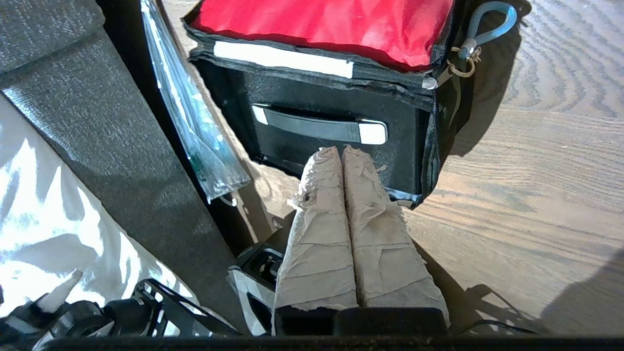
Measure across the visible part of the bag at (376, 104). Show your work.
True span ≈ 33.0 cm
Endpoints: (216, 104), (471, 104)
Apparent span = 471 - 216 = 255 px
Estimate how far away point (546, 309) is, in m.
0.553
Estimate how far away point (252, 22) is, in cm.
31.0
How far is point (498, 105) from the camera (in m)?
0.392
